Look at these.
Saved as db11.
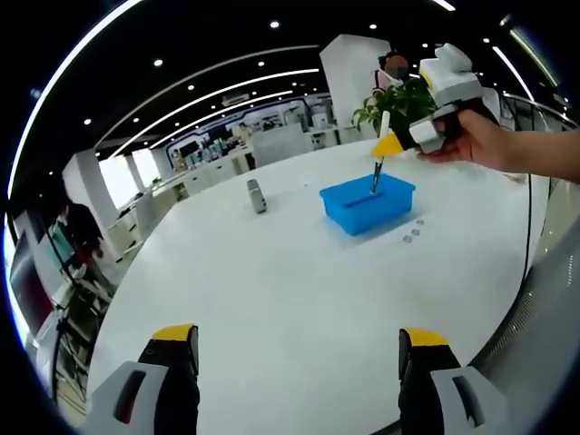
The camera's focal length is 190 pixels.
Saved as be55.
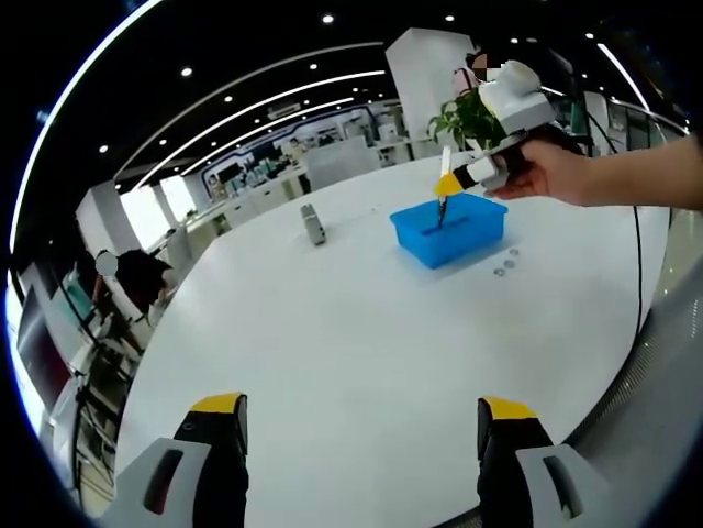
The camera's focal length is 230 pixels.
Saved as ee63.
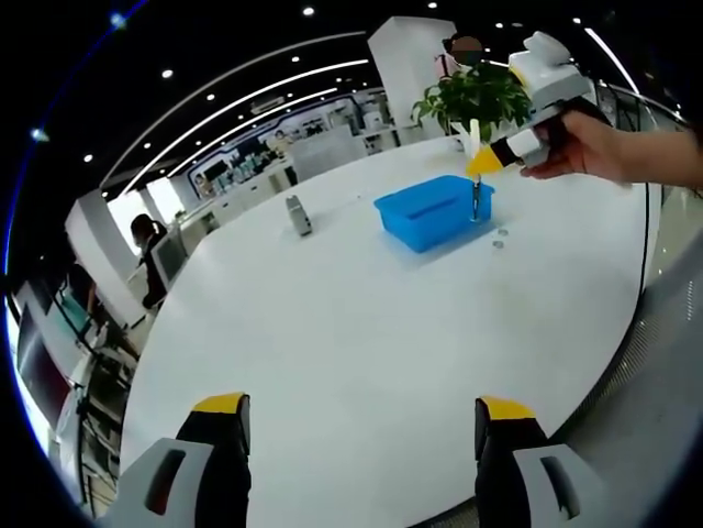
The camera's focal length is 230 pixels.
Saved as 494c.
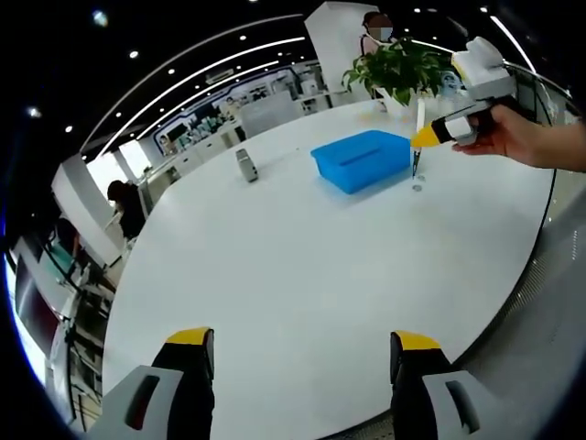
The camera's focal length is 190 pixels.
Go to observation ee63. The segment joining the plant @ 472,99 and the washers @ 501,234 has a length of 44.1cm.
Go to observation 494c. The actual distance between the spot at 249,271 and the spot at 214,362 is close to 13.2cm.
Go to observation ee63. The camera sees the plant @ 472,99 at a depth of 42.0cm.
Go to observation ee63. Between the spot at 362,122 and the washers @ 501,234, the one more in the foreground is the washers @ 501,234.
